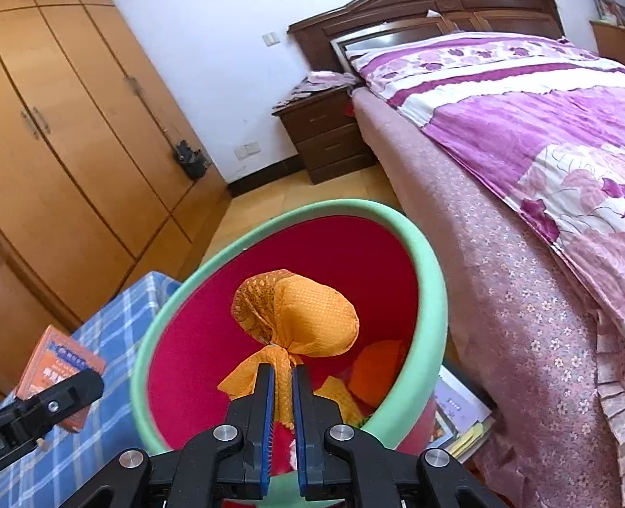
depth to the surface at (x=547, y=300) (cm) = 24.7
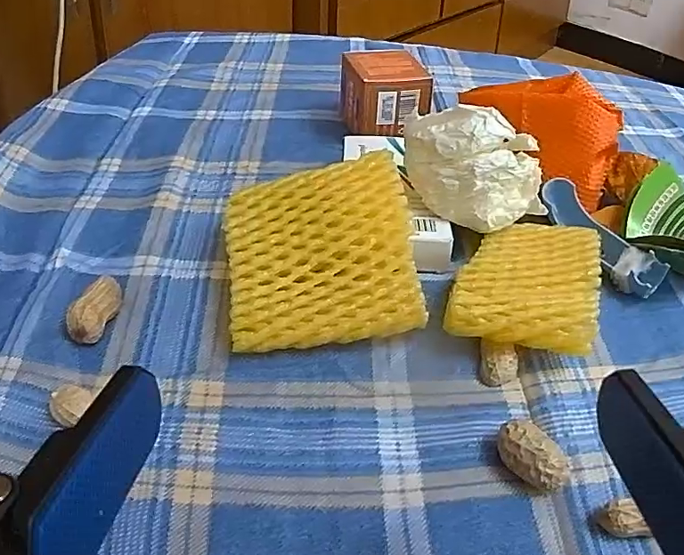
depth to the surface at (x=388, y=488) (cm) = 16.7
